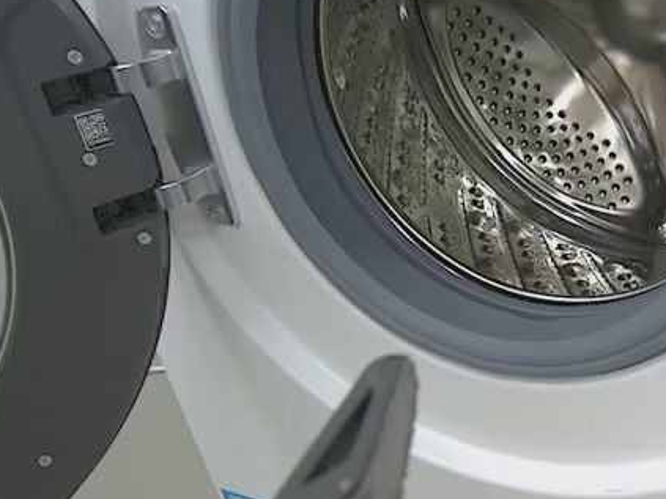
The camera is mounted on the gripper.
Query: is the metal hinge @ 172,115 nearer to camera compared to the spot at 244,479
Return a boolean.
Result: true
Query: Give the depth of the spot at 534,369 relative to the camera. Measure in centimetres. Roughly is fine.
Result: 48
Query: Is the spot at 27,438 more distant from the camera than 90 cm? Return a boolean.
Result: false
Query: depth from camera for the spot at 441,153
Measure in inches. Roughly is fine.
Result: 33
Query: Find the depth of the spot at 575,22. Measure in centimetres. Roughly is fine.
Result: 76
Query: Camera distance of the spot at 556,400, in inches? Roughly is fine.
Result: 19
